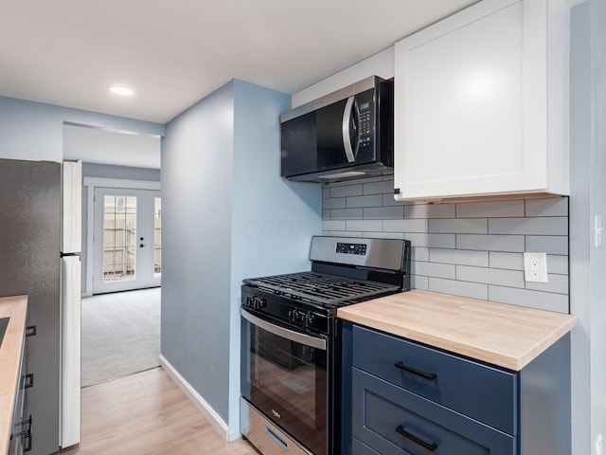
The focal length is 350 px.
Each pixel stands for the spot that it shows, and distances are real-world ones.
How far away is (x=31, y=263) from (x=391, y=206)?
1968 millimetres

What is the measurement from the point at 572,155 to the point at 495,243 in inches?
18.3

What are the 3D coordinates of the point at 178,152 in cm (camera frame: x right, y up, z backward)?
(-100, 61, -278)

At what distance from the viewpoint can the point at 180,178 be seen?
273 centimetres

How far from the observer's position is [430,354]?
3.79 ft

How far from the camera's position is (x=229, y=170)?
6.89 ft

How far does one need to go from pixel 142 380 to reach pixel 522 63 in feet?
10.6

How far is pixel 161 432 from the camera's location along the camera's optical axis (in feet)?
7.09

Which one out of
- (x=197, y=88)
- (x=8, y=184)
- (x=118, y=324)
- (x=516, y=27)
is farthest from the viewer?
(x=118, y=324)

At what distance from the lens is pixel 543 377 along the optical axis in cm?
112

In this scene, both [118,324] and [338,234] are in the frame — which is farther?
[118,324]

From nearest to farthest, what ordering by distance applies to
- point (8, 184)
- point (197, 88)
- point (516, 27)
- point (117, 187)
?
point (516, 27), point (8, 184), point (197, 88), point (117, 187)

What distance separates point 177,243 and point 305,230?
3.56ft

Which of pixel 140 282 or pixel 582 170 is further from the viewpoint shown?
pixel 140 282

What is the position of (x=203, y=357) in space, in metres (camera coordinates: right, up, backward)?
(-0.69, -0.90, -2.38)

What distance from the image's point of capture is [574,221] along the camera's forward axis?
1.35 m

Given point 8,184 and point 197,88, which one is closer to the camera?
point 8,184

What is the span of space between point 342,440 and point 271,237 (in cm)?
120

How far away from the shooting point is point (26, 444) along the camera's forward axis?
1.68m

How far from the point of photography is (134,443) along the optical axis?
2062mm

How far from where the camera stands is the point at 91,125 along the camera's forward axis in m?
2.71

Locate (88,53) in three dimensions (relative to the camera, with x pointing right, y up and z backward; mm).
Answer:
(-1106, 896, -1784)

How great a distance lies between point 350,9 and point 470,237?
1.16 m
